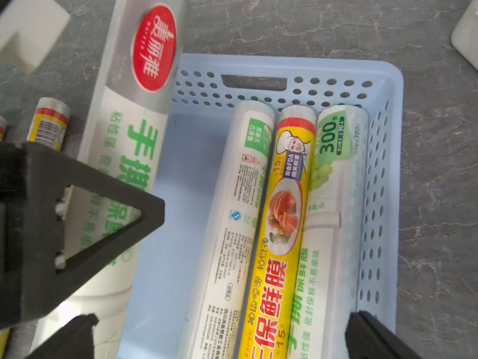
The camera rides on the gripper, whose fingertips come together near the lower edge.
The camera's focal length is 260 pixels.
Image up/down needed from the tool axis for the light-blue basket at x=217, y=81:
up
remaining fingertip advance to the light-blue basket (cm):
23.7
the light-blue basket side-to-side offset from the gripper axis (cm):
0.3 to the left
